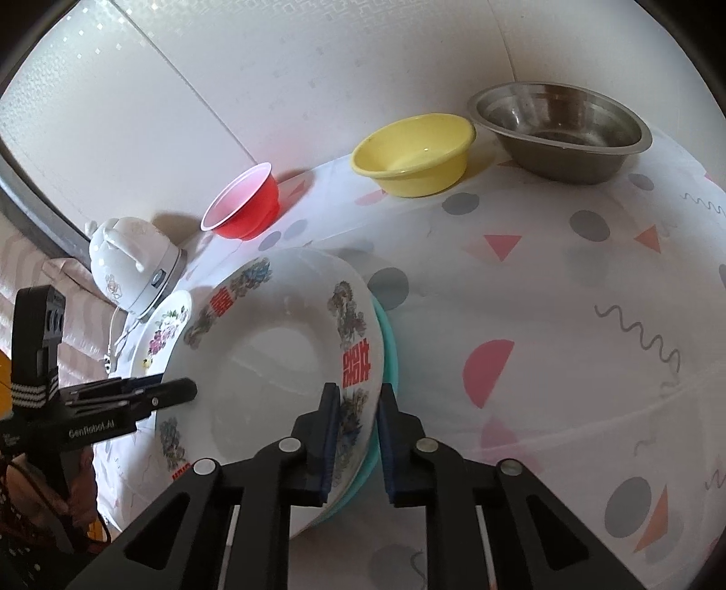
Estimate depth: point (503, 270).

That's 15.5 centimeters.

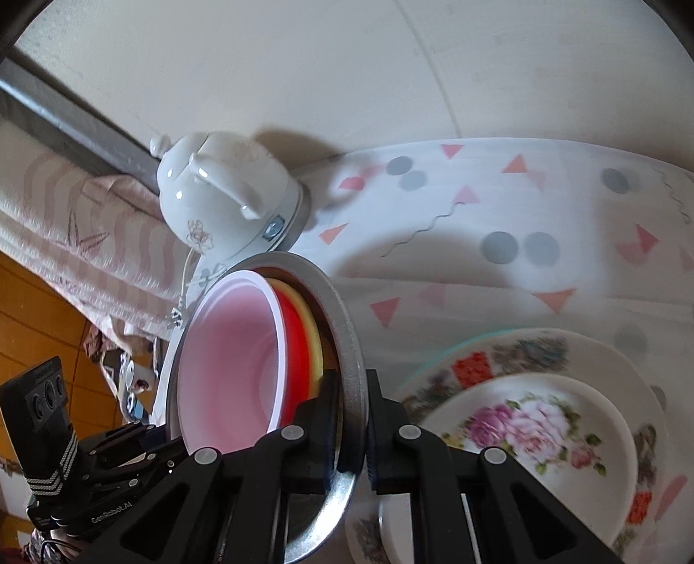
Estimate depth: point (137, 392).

That's 74.9 centimeters.

